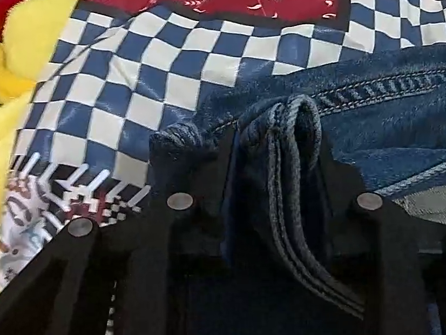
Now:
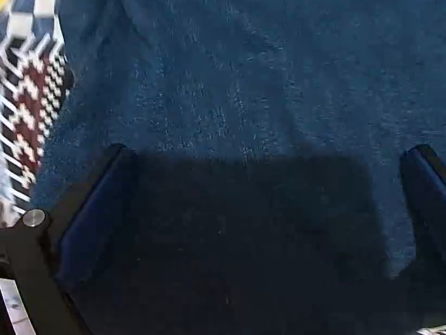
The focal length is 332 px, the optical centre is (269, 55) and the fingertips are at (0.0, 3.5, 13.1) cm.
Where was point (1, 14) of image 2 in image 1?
[42, 121]
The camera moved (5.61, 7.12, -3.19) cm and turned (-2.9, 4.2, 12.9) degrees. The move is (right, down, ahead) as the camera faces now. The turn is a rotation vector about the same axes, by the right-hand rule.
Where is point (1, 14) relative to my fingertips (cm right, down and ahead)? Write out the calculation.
Same point in image 1: (42, 121)
Lens distortion: too large to triangulate
Estimated depth: about 14.9 cm
Right of the camera: about -16.0 cm
Down from the camera: about -2.4 cm
Offset = (right, down, depth) - fingertips = (-16.0, -2.4, 14.9) - (0.0, 3.5, 13.1) = (-16.0, -5.9, 1.8) cm
Between the fingers? no
